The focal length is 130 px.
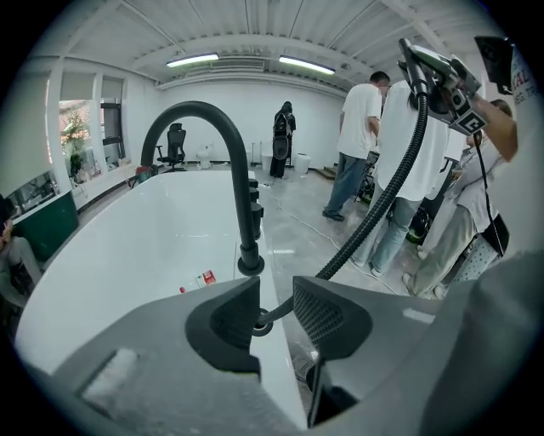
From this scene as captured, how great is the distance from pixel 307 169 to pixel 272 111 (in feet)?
6.292

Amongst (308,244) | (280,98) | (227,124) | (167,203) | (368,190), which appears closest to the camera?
(227,124)

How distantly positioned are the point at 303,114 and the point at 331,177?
1.978 m

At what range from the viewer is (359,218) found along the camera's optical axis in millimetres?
1634

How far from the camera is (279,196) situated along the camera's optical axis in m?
1.986

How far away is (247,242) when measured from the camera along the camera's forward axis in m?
0.218

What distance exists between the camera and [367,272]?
86.7 cm

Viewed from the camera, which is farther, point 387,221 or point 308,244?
point 387,221

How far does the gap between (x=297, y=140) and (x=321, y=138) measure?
793mm

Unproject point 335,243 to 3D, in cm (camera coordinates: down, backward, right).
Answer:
(29.5, -115.7, 60.8)

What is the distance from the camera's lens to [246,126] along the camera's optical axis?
3.082 meters

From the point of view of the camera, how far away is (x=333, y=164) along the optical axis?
12.946 feet

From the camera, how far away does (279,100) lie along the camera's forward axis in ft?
9.119

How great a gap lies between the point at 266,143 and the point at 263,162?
61.6cm

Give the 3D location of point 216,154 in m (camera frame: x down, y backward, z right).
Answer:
(-1.710, -3.327, -1.633)

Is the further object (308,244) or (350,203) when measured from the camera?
(350,203)

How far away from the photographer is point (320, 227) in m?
1.368
